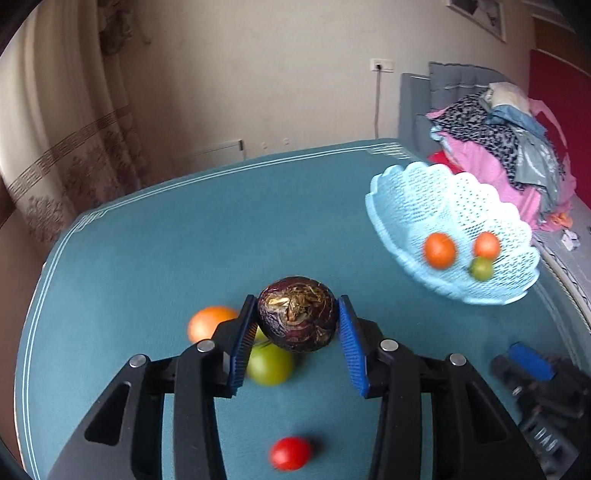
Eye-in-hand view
How far from the surface at (267, 365) is the surface at (228, 182)? A rough figure will do.
12 inches
How distant is the surface at (481, 255) from the surface at (399, 71)? A rough figure will do.
64 inches
Along the viewing direction, how far away is the surface at (267, 365)? A rough figure will do.
6 inches
Please tell me the depth of the surface at (172, 86) as seen from the camera. A rough figure will do.
37 inches
Find the distance between the surface at (150, 346) and the camera. A rough figure will do.
7 inches
Guess how far the surface at (481, 255) is from the lens. A rough figure will do.
8 inches
What distance separates the surface at (228, 182) from the camera? A rough figure will do.
15 inches
